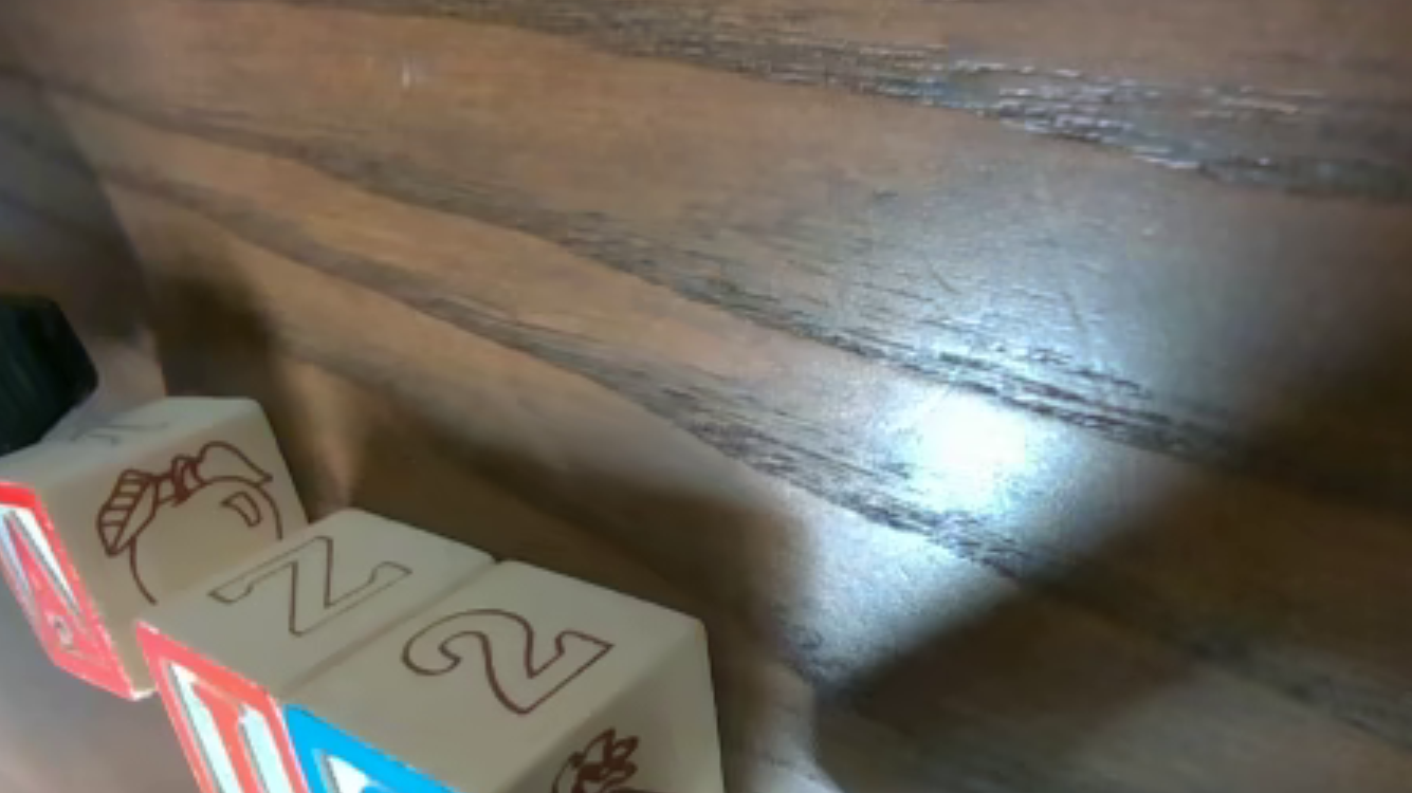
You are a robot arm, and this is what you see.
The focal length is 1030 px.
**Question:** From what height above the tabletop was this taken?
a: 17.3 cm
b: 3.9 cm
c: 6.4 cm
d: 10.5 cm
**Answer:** c

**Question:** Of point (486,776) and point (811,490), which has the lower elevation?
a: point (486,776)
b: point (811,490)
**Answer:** b

